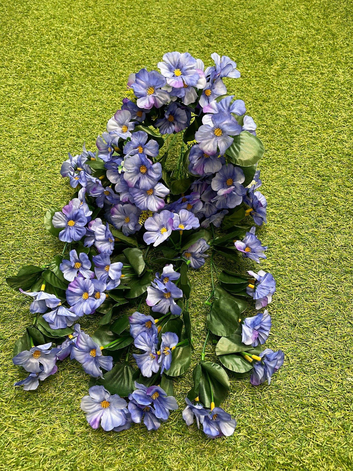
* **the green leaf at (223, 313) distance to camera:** 985 mm.
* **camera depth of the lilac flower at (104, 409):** 908 mm.
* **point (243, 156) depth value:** 953 mm.
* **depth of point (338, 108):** 1280 mm.
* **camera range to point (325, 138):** 1233 mm.
